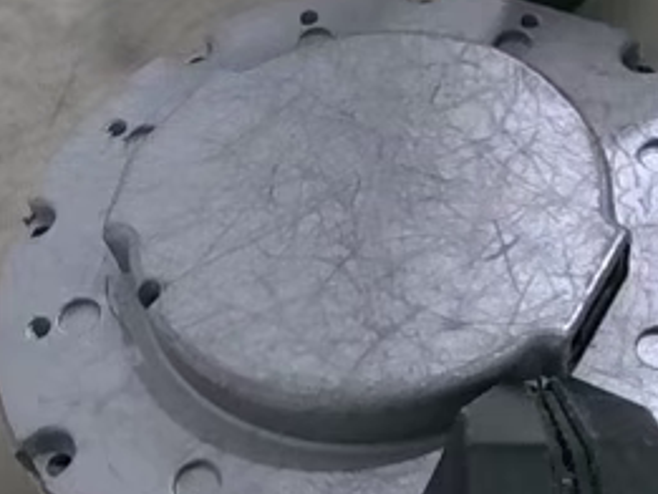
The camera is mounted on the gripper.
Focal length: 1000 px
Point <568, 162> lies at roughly 11.5 cm from the camera.
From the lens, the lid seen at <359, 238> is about 11.2 cm away.
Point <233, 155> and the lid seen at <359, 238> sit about 2.1 cm from each other.
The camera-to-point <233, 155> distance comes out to 12.2 cm.
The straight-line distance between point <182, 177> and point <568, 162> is 4.5 cm.
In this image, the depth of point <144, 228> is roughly 11.8 cm.
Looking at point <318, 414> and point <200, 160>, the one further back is point <200, 160>.
